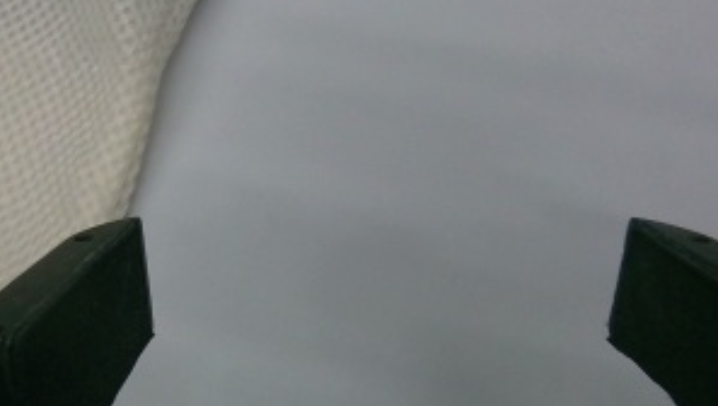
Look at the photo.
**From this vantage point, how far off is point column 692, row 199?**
14.9 centimeters from the camera.

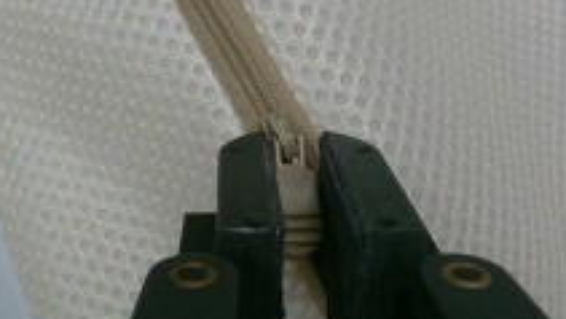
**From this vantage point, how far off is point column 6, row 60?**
13.1 centimeters from the camera.

